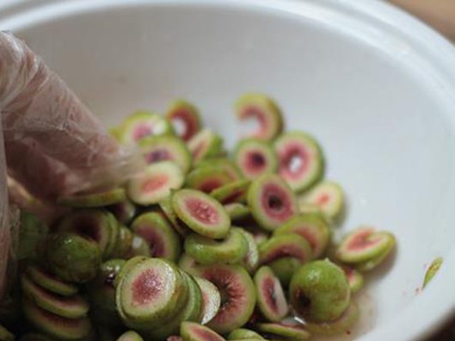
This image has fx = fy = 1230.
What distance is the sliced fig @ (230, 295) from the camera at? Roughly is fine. 52cm
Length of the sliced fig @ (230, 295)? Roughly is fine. 3cm
